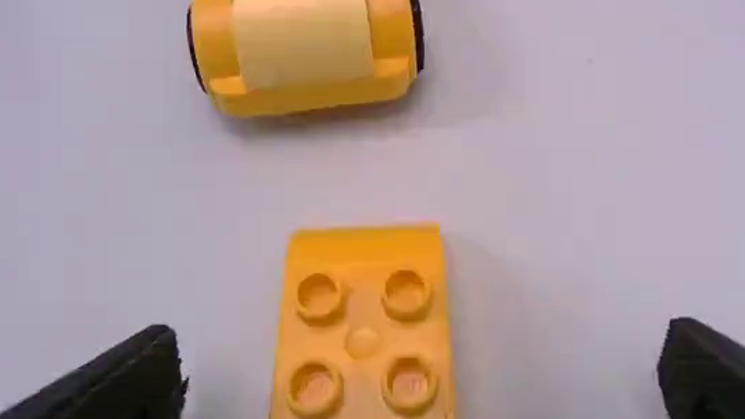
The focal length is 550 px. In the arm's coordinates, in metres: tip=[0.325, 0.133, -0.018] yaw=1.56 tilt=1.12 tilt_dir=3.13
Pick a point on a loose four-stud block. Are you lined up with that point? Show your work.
Loose four-stud block: pixel (364, 371)
Where the gripper would land, going straight down: (423, 352)
Error right in the picture ≈ -0.010 m
Error up in the picture ≈ -0.003 m
Picture right, in the arm's axes = (cos(yaw), sin(yaw)) = (cos(1.56), sin(1.56)) = (0.011, 1.000)
Picture up, in the arm's axes = (-sin(yaw), cos(yaw)) = (-1.000, 0.011)
Move = error right · picture right + error up · picture up = -0.010 · (0.011, 1.000) + (-0.003) · (-1.000, 0.011) = (0.003, -0.010) m
Target = tip + move = (0.325, 0.133) + (0.003, -0.010) = (0.328, 0.123) m
Distance to move = √(0.003² + (-0.010)²) = 0.010 m
Lined up (within 0.02 m)? 0.010 < 0.02, so yes
